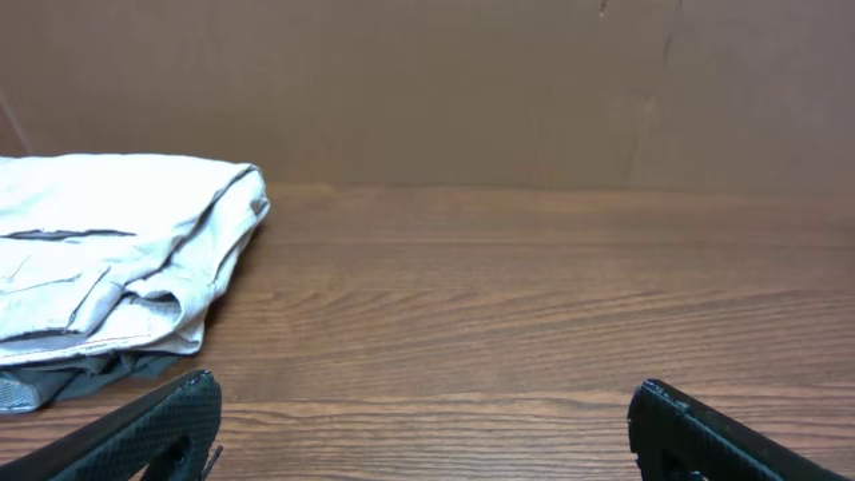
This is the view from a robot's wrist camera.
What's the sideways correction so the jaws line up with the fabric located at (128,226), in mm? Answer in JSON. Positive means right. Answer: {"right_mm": -245}
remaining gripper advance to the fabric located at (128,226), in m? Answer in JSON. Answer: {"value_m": 0.250}
